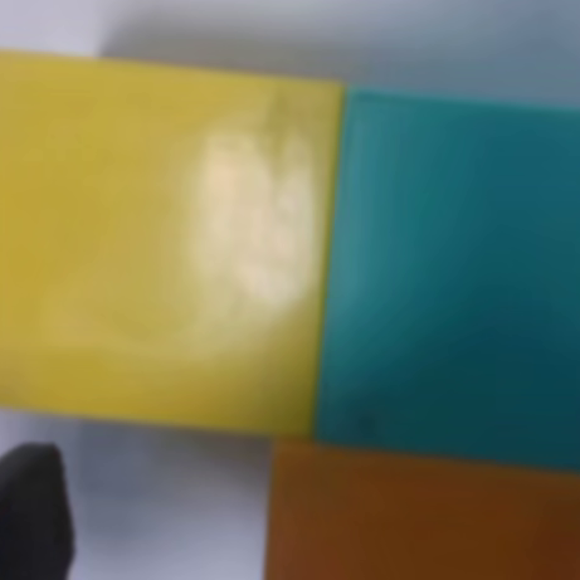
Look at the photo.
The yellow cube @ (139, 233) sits 5.1 centimeters from the gripper's fingertips.
